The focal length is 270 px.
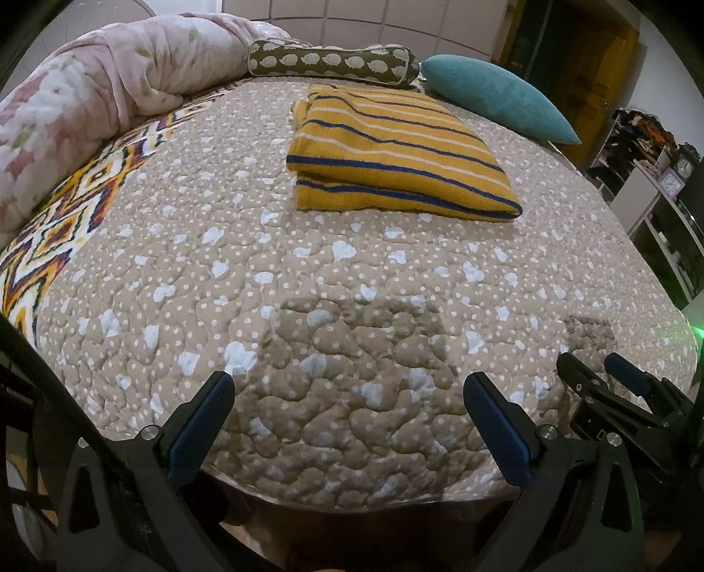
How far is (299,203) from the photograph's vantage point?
195 millimetres

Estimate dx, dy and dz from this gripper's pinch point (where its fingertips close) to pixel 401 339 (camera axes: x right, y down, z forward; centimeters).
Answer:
(2.8, -1.0, 1.6)

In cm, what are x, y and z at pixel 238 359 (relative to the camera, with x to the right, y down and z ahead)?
(-5.6, 3.2, 12.4)

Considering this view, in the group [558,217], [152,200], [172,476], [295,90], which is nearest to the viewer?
[172,476]

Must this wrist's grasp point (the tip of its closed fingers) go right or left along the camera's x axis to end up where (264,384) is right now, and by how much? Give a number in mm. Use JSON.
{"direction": "left", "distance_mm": 42}

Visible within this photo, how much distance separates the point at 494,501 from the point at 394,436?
0.266ft

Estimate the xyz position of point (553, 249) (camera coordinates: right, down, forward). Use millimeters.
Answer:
(214, -48, 224)

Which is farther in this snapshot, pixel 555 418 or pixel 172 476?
pixel 555 418

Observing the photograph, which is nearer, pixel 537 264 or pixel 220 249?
pixel 220 249

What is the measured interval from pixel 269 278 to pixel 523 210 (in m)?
0.278

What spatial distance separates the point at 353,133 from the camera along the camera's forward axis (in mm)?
192

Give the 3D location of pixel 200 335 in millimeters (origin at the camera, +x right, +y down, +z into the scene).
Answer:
(-80, 21, 127)

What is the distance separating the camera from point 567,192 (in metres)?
0.329

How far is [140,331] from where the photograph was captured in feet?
0.395

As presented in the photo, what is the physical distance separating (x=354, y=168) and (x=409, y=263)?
0.266 ft

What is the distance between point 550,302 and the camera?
0.182m

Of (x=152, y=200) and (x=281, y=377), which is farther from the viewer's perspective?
(x=152, y=200)

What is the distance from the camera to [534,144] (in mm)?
424

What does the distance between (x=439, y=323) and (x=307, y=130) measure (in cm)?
16.8

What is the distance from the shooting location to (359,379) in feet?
0.429

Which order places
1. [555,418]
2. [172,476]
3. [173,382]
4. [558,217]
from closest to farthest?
[172,476], [173,382], [555,418], [558,217]

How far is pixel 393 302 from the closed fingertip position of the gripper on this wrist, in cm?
4.9

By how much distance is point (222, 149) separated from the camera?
0.827 ft

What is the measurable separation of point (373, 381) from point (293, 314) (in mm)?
56

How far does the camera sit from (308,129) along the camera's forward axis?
178 millimetres

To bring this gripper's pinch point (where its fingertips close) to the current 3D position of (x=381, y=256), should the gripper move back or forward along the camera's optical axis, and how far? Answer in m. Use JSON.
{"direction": "forward", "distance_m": 0.051}

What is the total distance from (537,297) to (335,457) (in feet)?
0.618
